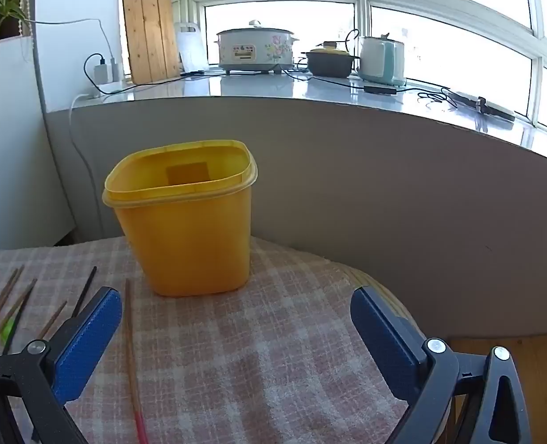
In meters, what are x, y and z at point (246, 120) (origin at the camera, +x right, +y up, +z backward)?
(-0.035, 0.138, -0.352)

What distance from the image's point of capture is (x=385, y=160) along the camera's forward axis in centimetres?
33.6

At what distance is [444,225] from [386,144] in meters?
0.16

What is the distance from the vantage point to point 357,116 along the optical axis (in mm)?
316

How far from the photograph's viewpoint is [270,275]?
31.5 cm

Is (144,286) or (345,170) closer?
(144,286)

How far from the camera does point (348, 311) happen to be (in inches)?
10.61

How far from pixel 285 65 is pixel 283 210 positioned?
23.12 inches

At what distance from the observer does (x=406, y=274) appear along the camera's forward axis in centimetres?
41.3

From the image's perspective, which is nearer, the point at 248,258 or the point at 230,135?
the point at 248,258

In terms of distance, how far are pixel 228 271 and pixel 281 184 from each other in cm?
16.6

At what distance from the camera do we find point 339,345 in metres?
0.23

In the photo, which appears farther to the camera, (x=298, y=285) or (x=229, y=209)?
(x=298, y=285)

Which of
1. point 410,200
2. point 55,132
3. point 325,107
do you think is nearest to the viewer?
point 325,107

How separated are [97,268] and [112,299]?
0.28m

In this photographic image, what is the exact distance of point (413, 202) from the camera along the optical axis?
35.2 centimetres

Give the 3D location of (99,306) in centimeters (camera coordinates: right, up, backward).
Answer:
(-6.1, -3.2, -8.0)

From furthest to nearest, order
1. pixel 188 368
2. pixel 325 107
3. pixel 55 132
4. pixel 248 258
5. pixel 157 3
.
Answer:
pixel 157 3 → pixel 55 132 → pixel 325 107 → pixel 248 258 → pixel 188 368

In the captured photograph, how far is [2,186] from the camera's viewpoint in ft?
1.15

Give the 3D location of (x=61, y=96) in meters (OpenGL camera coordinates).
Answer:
(-0.487, 0.295, -0.444)

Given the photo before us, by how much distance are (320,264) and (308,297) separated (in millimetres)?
60

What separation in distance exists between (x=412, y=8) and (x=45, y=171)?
1305 mm

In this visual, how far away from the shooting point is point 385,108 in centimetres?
30.8
